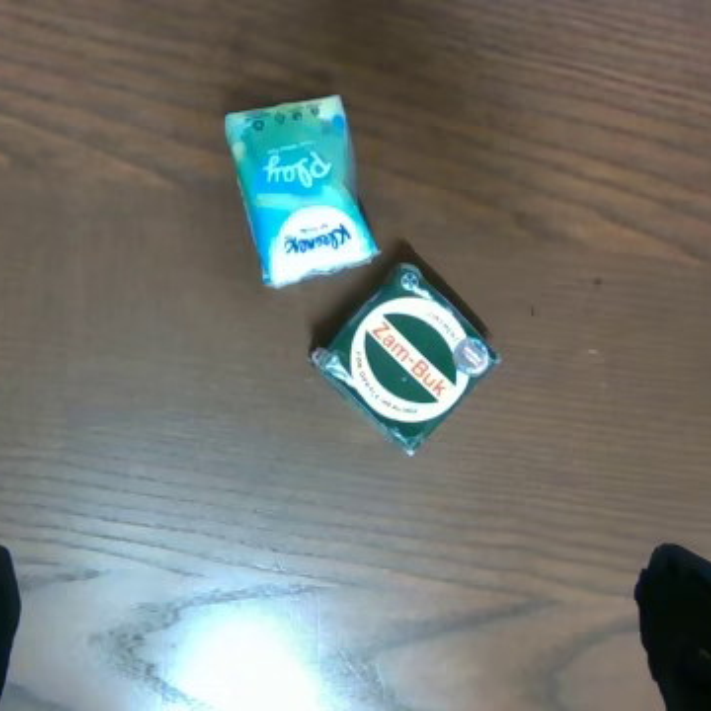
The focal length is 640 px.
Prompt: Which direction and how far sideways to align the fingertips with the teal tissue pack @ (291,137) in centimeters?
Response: 1.5 cm left

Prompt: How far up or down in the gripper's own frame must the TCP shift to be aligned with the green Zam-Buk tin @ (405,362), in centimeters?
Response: 5.8 cm down

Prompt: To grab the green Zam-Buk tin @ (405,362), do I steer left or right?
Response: right

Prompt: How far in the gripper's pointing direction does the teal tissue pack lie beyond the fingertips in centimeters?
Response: approx. 21.7 cm

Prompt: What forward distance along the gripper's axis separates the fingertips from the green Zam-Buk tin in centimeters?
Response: approx. 18.9 cm

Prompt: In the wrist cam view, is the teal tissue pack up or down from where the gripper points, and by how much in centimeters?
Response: 3.6 cm up

